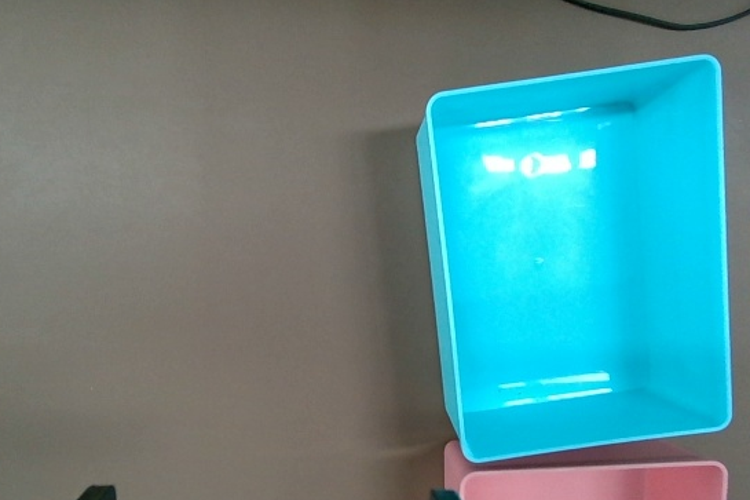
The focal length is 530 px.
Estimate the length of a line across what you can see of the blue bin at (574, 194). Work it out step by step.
True size ~ 31.7 cm
Edges: (565, 74), (605, 444)
Size in pixels = sqrt((605 - 565)**2 + (444 - 74)**2) = 372 px
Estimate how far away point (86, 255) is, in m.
0.547
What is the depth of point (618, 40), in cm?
52.1
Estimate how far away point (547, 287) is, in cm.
54.9
